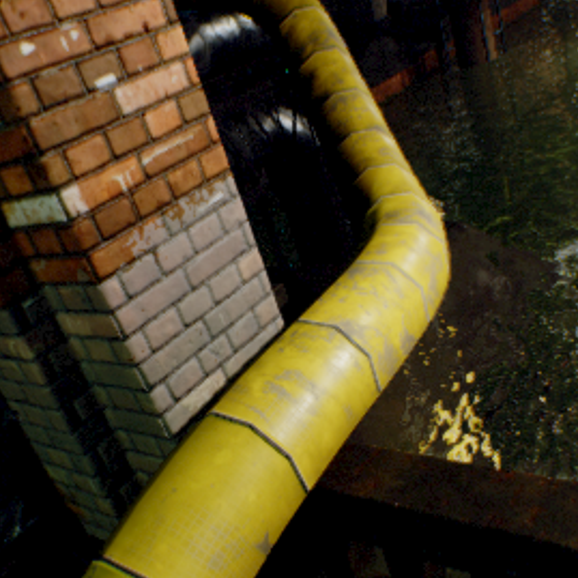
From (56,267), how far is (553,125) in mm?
25544

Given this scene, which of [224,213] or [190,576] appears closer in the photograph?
[190,576]

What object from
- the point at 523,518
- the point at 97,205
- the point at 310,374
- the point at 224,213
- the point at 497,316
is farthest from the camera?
the point at 497,316

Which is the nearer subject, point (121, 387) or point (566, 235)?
point (121, 387)

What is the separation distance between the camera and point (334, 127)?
4.45 meters

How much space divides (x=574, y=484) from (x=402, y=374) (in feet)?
5.49

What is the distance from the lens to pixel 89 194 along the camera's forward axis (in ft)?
6.34

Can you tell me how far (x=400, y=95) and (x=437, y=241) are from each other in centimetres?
1646

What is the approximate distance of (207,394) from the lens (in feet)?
7.45

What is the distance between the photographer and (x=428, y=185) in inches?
801

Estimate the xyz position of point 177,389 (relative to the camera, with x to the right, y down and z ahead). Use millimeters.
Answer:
(-360, 331, 2170)

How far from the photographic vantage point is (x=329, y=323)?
2330mm

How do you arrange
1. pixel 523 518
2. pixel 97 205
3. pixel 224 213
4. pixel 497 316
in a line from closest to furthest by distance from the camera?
pixel 523 518
pixel 97 205
pixel 224 213
pixel 497 316

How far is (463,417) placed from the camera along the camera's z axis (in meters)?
3.24

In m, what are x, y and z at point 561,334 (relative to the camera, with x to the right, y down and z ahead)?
(1.44, 0.26, 3.71)

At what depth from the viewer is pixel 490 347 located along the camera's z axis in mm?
3712

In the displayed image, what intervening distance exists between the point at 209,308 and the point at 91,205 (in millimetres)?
542

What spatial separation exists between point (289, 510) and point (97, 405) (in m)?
0.77

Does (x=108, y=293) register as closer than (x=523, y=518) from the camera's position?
No

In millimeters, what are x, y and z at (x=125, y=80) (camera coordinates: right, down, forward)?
(-475, -592, 2036)

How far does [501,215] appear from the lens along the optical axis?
1949 centimetres

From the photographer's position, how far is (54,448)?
7.66 ft

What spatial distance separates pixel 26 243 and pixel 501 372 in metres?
2.42
